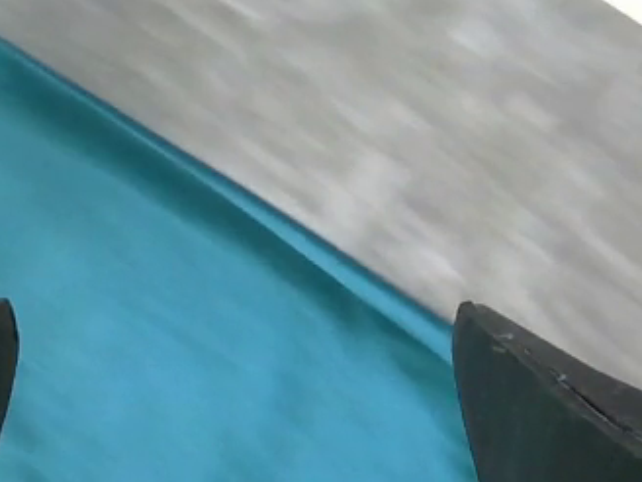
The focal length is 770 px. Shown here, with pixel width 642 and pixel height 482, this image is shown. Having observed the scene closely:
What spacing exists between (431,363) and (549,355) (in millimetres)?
327

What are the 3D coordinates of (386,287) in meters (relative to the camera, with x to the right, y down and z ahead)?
(0.037, 0.027, 0.455)

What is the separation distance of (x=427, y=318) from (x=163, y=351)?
0.16 m

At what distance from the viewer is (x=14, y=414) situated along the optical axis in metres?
0.47

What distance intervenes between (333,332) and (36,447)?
0.637ft

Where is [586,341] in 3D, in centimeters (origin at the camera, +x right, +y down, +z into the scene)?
(14.2, 5.4, 42.8)

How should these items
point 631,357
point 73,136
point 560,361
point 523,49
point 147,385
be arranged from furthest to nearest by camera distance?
point 73,136
point 523,49
point 147,385
point 631,357
point 560,361

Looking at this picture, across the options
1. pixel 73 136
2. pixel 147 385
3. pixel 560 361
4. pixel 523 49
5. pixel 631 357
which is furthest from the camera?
pixel 73 136

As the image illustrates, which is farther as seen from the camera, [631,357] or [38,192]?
[38,192]

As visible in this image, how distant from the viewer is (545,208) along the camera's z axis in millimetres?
456

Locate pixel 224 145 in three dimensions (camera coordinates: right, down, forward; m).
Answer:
(-0.064, -0.063, 0.504)

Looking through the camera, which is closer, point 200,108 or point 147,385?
point 147,385

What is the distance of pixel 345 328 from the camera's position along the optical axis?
0.45m

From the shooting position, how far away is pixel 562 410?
0.10 metres

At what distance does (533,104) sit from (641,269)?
0.12m

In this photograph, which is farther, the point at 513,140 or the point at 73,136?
the point at 73,136

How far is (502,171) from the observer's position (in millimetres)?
467

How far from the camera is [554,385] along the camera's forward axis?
0.338 ft

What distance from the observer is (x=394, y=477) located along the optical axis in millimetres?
421

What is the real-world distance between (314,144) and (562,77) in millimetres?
157

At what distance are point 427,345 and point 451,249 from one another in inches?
2.31

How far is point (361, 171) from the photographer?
48.2 cm

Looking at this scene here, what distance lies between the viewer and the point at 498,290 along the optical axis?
0.45m
